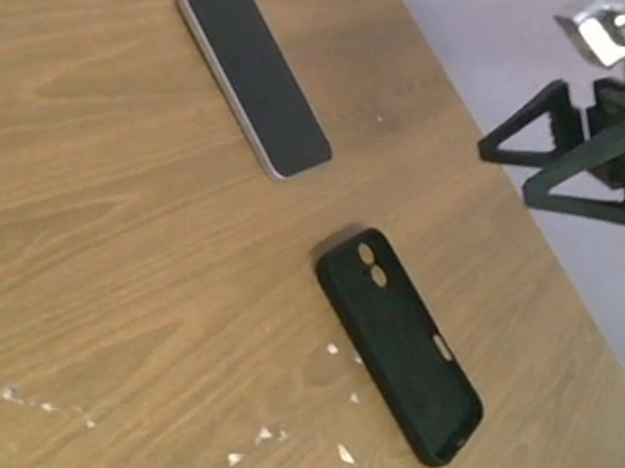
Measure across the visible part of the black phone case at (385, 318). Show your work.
Real span ≈ 15.2 cm
Endpoints: (343, 243), (459, 447)
Apparent span = √((459 - 343)² + (447 - 243)²) = 235 px
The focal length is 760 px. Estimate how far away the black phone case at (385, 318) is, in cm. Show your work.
Distance from the camera = focal length × real span / apparent span = 760 × 15.2 / 235 = 49.2 cm
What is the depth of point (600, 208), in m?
0.445
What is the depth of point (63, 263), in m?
0.366
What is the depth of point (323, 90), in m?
0.590
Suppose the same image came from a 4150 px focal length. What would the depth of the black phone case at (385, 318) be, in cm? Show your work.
Distance from the camera = focal length × real span / apparent span = 4150 × 15.2 / 235 = 268.4 cm
